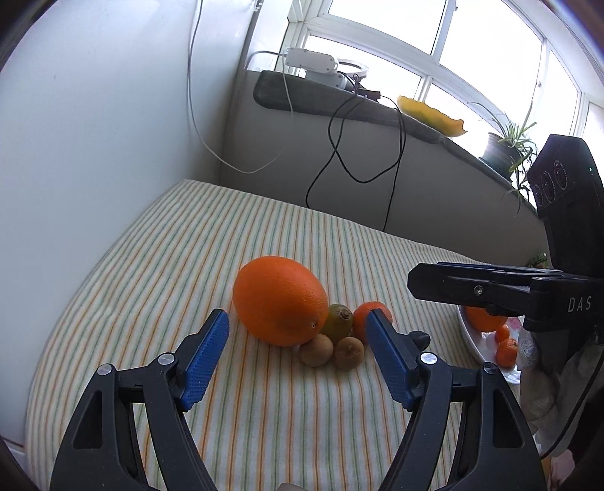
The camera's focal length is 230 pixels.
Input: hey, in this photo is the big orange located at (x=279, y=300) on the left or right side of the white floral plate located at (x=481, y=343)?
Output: left
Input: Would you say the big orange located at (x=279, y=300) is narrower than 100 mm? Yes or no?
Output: Yes.
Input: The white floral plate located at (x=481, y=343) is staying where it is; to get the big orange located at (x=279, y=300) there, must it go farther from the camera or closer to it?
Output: farther
